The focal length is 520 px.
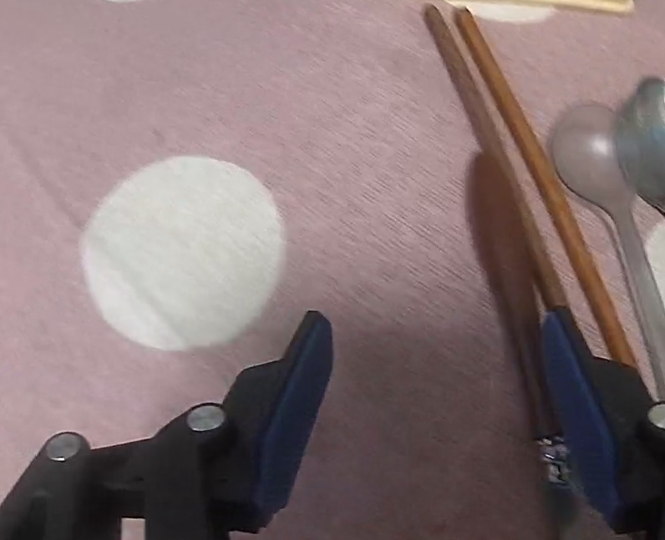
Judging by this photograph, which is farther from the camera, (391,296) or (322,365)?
(391,296)

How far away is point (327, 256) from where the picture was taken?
0.508ft

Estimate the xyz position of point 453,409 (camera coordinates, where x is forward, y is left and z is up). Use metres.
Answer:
(0.131, -0.031, -0.038)

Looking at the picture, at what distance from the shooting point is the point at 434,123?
0.585 ft

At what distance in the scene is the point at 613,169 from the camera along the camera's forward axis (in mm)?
154

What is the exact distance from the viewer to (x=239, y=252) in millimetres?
157

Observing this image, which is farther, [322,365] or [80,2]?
[80,2]

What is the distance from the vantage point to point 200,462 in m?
0.074

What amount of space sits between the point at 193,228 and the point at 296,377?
8.2cm

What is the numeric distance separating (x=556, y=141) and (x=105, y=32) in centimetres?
21.1

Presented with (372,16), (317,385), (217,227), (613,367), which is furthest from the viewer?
(372,16)

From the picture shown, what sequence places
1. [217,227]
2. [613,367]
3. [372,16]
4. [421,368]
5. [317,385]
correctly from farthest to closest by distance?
1. [372,16]
2. [217,227]
3. [421,368]
4. [317,385]
5. [613,367]

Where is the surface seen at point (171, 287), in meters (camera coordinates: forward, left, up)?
(0.152, 0.049, -0.006)

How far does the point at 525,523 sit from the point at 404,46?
184 millimetres

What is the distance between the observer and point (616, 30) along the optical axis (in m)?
0.208

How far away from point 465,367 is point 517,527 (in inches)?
1.85

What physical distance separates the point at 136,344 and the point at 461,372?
0.305 feet

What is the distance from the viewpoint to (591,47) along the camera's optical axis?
200mm

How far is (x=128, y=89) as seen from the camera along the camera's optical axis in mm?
194

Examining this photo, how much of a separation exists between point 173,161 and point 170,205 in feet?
0.062

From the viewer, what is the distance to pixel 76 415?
0.133 metres

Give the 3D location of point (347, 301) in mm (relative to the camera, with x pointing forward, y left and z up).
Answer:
(148, -4, -9)
